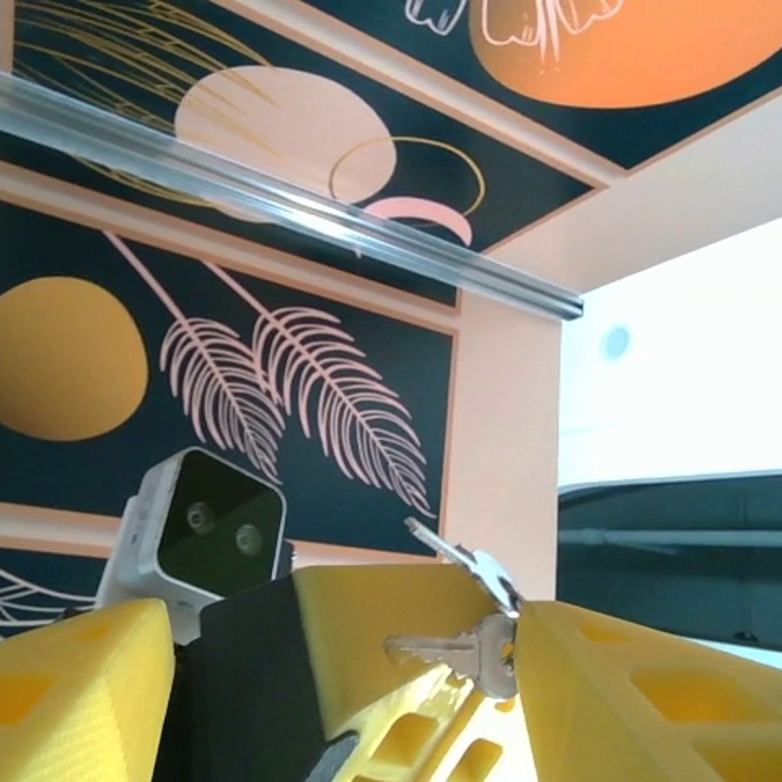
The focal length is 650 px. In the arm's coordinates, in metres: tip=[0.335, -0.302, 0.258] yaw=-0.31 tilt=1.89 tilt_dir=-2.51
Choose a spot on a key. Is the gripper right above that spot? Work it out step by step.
Key: at (455, 650)
Spot straight below the gripper: (343, 629)
Gap right in the image ≈ -0.007 m (measured parallel to the ground, though from here the point appears right of the landing spot)
Gap up in the image ≈ 0.002 m
Image right, in the arm's axes = (cos(yaw), sin(yaw)) = (cos(-0.31), sin(-0.31)) = (0.952, -0.305)
Image up, in the arm's axes = (-sin(yaw), cos(yaw)) = (0.305, 0.952)
Move = gap right * image right + gap up * image up = -0.007 * (0.952, -0.305) + 0.002 * (0.305, 0.952) = (-0.006, 0.004) m
Target = tip + move = (0.335, -0.302) + (-0.006, 0.004) = (0.329, -0.298) m
Length of the move = sqrt((-0.006)^2 + 0.004^2) = 0.007 m
Lined up (within 0.02 m)? 0.007 < 0.02, so yes
